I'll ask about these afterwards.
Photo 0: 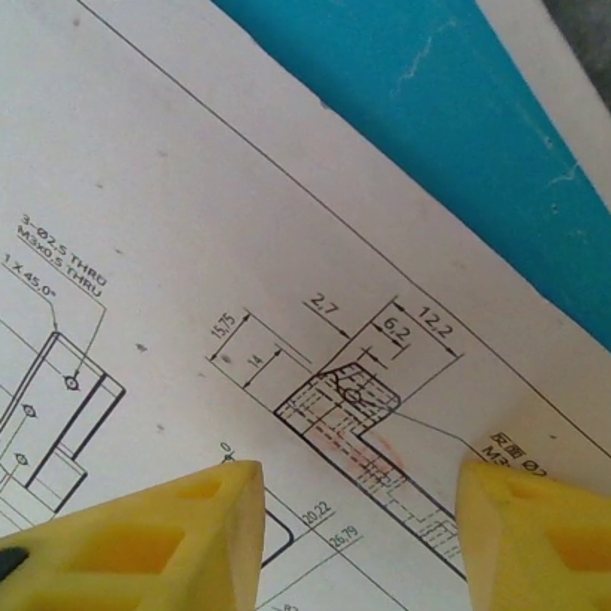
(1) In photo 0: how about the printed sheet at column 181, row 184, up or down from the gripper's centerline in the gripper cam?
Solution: up
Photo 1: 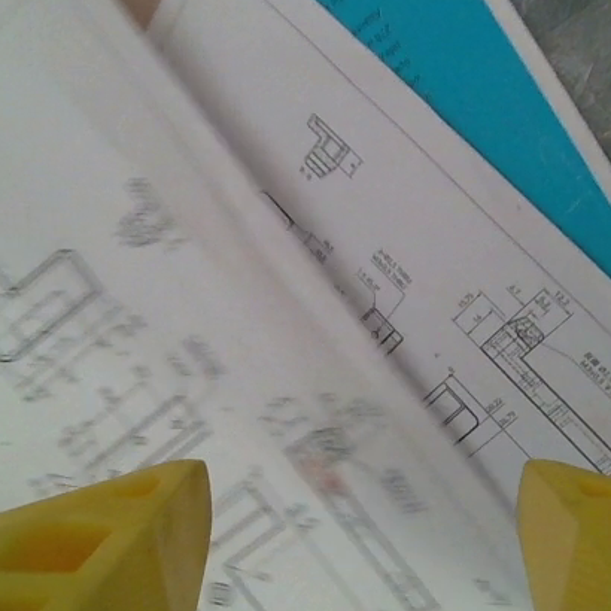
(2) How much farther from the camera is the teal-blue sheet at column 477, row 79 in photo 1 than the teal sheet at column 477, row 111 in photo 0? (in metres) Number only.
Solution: 0.108
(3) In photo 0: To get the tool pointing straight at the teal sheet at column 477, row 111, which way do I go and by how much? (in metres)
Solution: right 0.013 / up 0.059
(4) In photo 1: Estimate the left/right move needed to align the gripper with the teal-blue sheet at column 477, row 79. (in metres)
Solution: right 0.034
